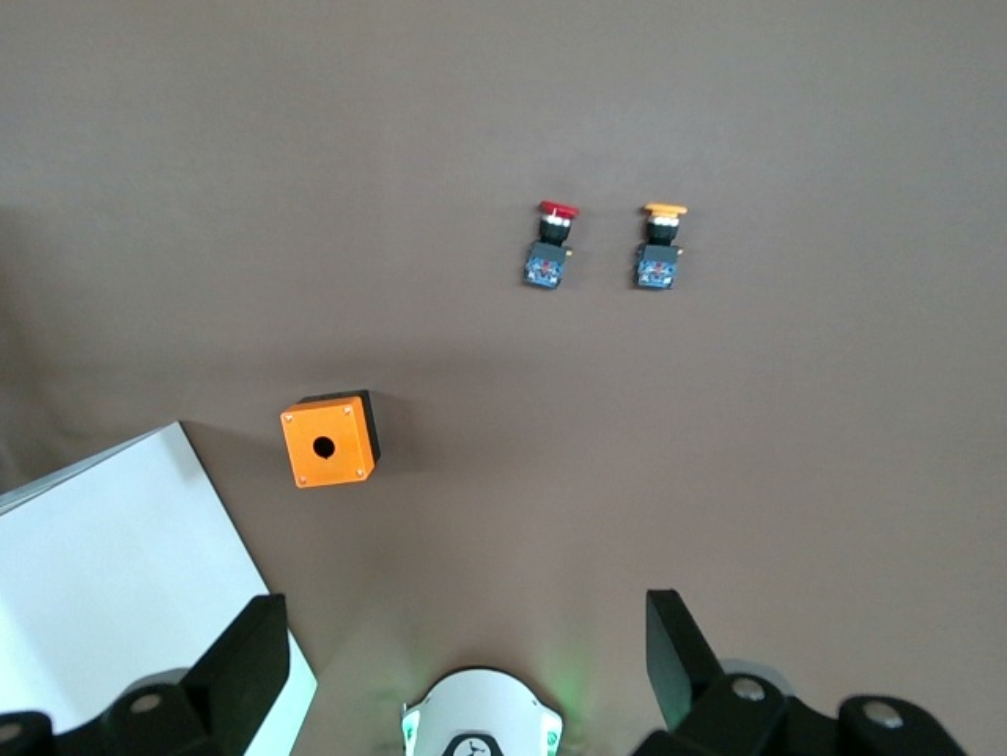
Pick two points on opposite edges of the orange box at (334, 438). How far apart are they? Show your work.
True size ~ 8.6 cm
Endpoints: (287, 448), (376, 431)
Size in the image = sqrt((376 - 287)**2 + (448 - 431)**2) = 91 px
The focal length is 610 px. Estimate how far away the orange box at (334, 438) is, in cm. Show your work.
Distance = focal length * true size / size in the image = 610 * 8.6 / 91 = 57.6 cm
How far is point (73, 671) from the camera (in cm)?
42.0
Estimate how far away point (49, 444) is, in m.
0.661
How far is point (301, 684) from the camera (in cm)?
68.0
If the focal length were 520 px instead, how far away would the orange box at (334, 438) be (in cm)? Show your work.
Distance = focal length * true size / size in the image = 520 * 8.6 / 91 = 49.1 cm
